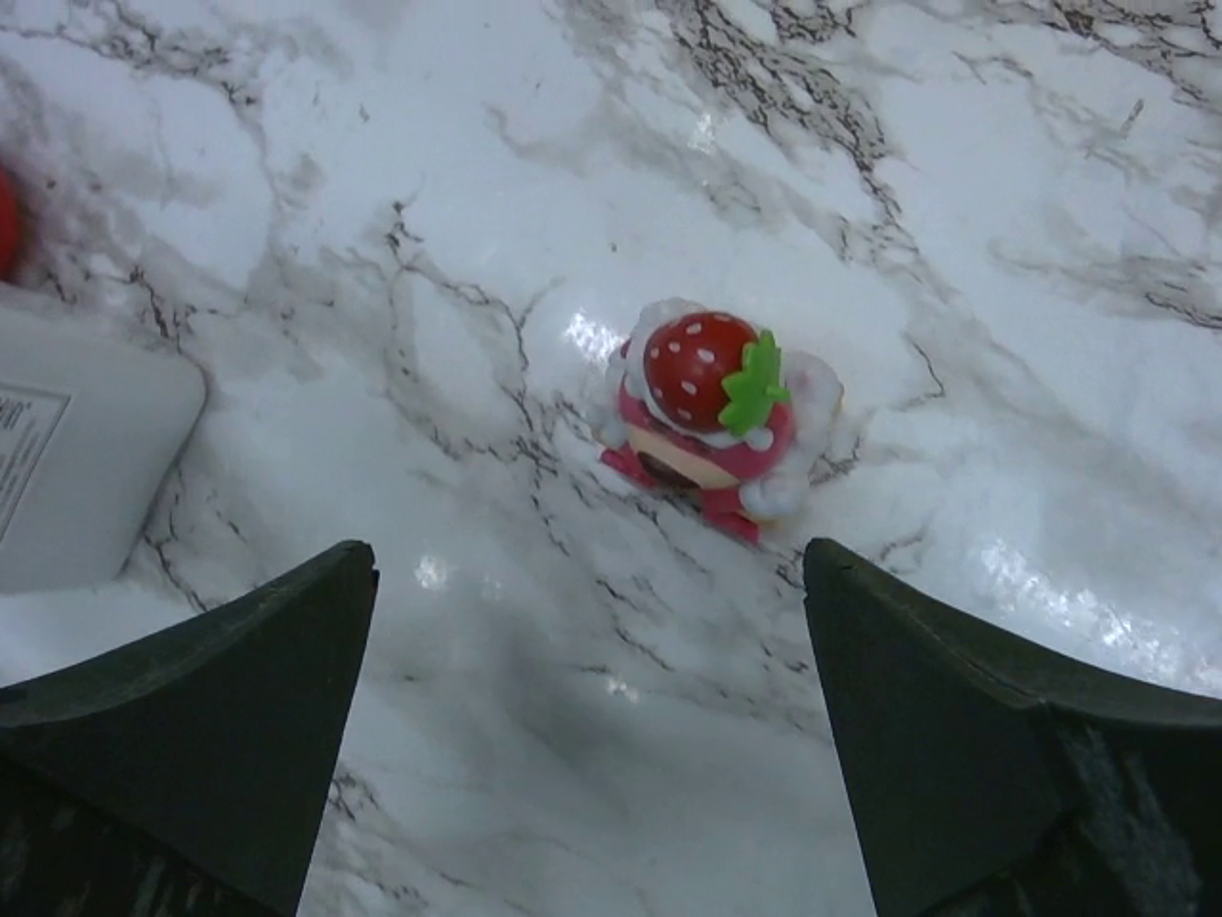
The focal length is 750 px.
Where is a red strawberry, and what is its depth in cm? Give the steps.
Position in the image: (694, 352)
Endpoints: (670, 418), (713, 312)
Span in the image = sqrt((713 - 670)^2 + (418 - 312)^2) = 114 px
True span: about 1.9 cm
Distance from the camera = focal length * true span / span in the image = 750 * 1.9 / 114 = 12.5 cm
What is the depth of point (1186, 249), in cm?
17.4
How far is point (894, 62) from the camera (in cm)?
19.3
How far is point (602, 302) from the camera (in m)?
0.20
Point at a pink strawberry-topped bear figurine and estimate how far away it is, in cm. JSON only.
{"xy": [715, 415], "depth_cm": 12.5}
